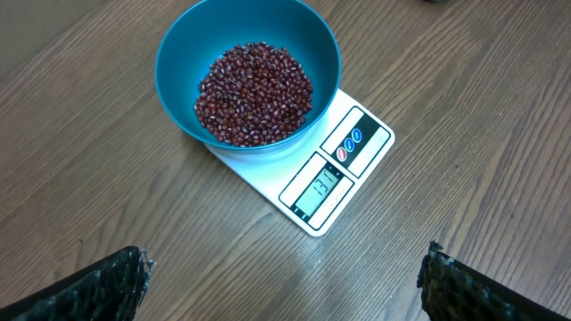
What's the fingertip-to-target distance if the target is the scale located at (335, 179) in centimeters?
23cm.
Measure how far the beans located at (254, 93) is from the gripper's fingertips. (in centimeters)
24cm.
Report the horizontal and vertical correction that brings the gripper in line with the bowl located at (179, 53). (in centimeters)
Left: 11cm, up: 4cm.
